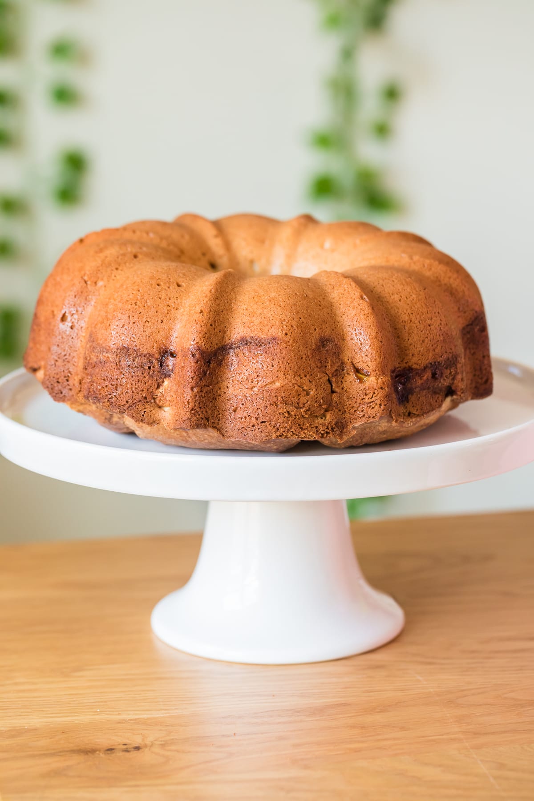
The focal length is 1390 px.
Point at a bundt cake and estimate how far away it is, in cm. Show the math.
Position in the image: (261, 332)
Opposite edges: (34, 326), (485, 339)
Span in pixels = √((485 - 34)² + (339 - 326)²) = 451 px
Real span ≈ 23.3 cm
Distance from the camera = focal length · real span / span in pixels = 1390 · 23.3 / 451 = 71.8 cm
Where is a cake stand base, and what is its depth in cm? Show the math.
Position in the image: (276, 589)
Opposite edges: (156, 606), (391, 599)
Span in pixels = √((391 - 156)² + (606 - 599)²) = 235 px
Real span ≈ 13.3 cm
Distance from the camera = focal length · real span / span in pixels = 1390 · 13.3 / 235 = 78.7 cm
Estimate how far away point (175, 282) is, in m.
0.725
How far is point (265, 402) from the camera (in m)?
0.685
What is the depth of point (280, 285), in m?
0.708
